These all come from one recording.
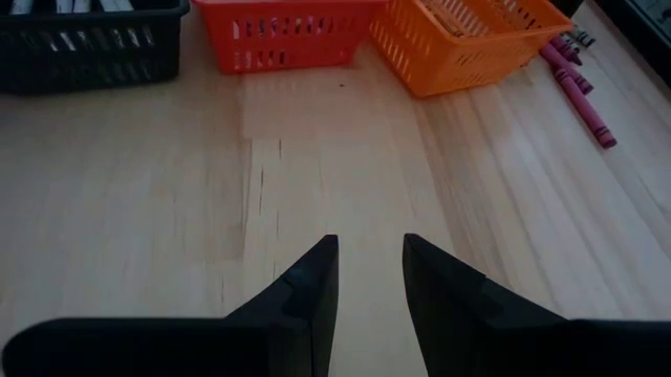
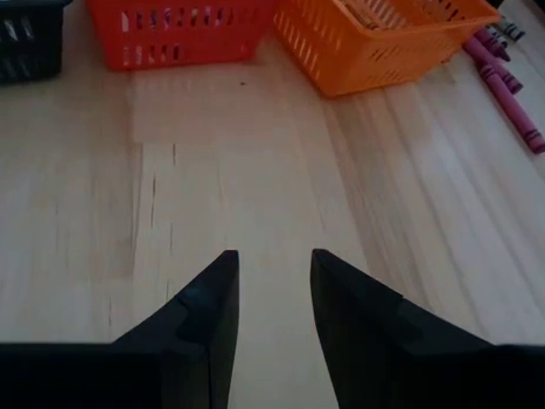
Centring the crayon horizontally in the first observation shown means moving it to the left.
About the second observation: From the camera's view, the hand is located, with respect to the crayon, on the left.
